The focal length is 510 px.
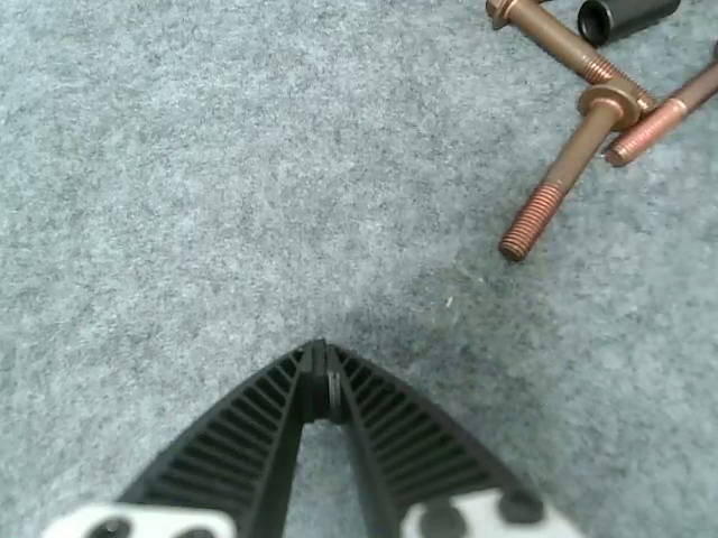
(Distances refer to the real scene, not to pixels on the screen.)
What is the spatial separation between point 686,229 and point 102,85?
222 millimetres

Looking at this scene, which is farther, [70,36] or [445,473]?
[70,36]

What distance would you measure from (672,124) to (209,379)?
0.180 m

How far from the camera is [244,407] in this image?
10.4cm

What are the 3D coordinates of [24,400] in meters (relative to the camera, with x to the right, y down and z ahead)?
(-0.104, 0.041, 0.158)

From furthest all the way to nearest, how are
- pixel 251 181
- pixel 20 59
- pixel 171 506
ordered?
pixel 20 59 > pixel 251 181 > pixel 171 506

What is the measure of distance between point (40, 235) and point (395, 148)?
0.424 ft

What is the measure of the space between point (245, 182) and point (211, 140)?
23mm

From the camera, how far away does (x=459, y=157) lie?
0.605 feet

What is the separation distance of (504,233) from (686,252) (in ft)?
0.195

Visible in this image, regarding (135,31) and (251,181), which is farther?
(135,31)

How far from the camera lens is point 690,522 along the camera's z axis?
0.459 ft

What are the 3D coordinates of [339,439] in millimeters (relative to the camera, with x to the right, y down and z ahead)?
(-5, 51, 150)

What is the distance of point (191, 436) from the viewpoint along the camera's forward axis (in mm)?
94

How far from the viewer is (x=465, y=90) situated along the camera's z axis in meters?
0.195

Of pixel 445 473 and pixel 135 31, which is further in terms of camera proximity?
pixel 135 31

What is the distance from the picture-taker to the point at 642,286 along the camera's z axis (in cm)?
16.5

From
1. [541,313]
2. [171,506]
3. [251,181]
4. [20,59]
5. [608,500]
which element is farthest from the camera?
[20,59]

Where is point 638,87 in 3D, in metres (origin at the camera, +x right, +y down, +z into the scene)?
(0.103, -0.066, 0.185)

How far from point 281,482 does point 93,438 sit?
89 mm

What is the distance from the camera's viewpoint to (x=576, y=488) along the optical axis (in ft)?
0.472

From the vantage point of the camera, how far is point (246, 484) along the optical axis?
83mm

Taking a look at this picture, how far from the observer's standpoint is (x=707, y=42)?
0.656ft
